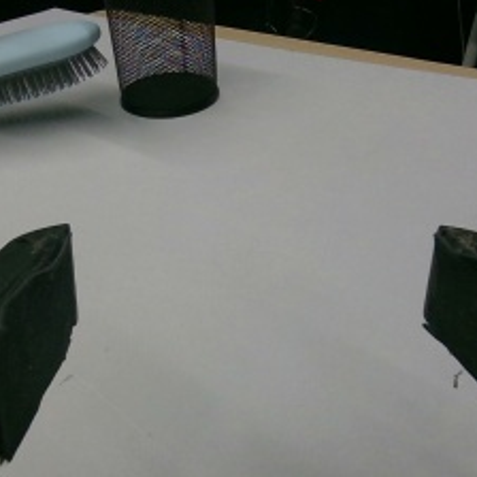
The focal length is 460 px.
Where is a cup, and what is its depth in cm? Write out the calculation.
Pixel: (160, 39)
Edges: (113, 44), (213, 38)
Span in pixels = √((213 − 113)² + (44 − 38)²) = 100 px
True span ≈ 7.4 cm
Depth = focal length × true span ÷ span in pixels = 460 × 7.4 ÷ 100 = 34.0 cm
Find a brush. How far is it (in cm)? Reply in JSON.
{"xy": [15, 56], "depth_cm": 33.4}
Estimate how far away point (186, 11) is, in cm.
31.9
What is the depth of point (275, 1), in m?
1.78
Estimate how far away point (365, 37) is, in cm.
175.9
